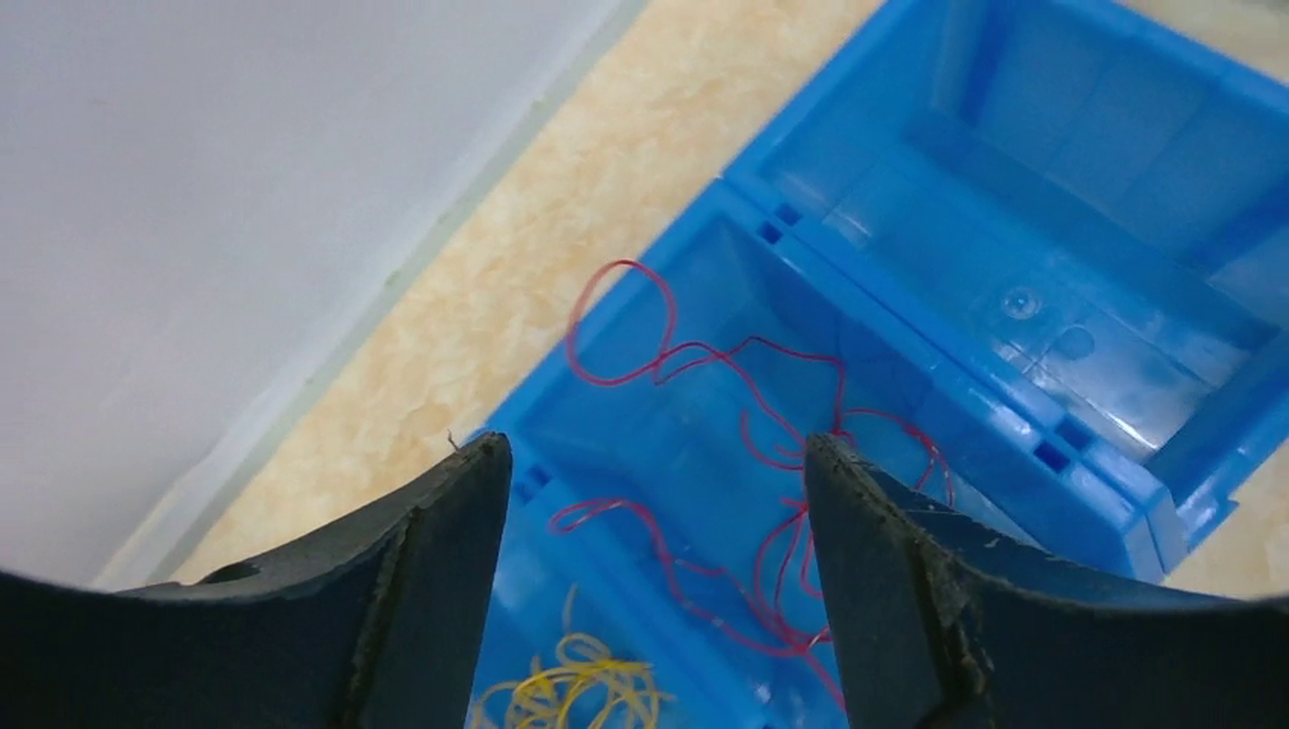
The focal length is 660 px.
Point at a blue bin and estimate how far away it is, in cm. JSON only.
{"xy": [1022, 160], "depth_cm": 35.5}
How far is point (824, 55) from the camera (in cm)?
41.1
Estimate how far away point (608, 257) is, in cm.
42.0
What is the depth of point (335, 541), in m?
0.087
